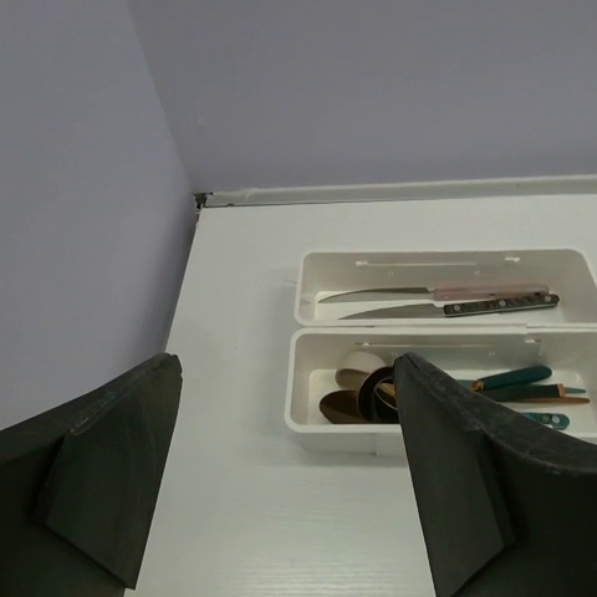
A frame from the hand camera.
Input: Tell me how much farther the gripper must advance to line up with the silver knife at column 536, row 301. [cm]
Output: 22.8 centimeters
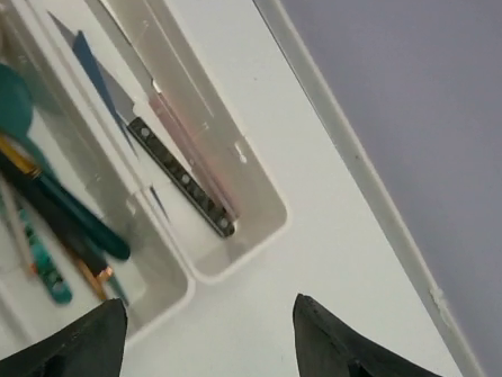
Input: Tell me how much farther the gripper must advance to line up with the silver blade at column 122, row 42. [cm]
Output: 26.6 centimeters
